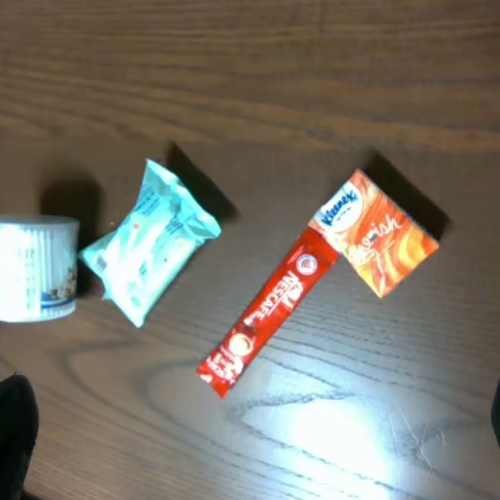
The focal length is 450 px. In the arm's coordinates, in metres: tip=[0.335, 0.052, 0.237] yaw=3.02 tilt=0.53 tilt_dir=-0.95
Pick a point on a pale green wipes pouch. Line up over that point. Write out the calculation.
Pale green wipes pouch: at (139, 256)
Going straight down, the gripper lands at: (379, 287)
Gap right in the image ≈ -0.191 m
Gap up in the image ≈ 0.015 m
Image right, in the arm's axes = (cos(yaw), sin(yaw)) = (cos(3.02), sin(3.02)) = (-0.993, 0.121)
Image up, in the arm's axes = (-sin(yaw), cos(yaw)) = (-0.121, -0.993)
Move = gap right × image right + gap up × image up = -0.191 × (-0.993, 0.121) + 0.015 × (-0.121, -0.993) = (0.188, -0.038) m
Target = tip + move = (0.335, 0.052) + (0.188, -0.038) = (0.523, 0.014) m
Distance to move = √(0.188² + (-0.038)²) = 0.192 m
Lined up to begin with (within 0.02 m)? 0.192 ≥ 0.02, so no
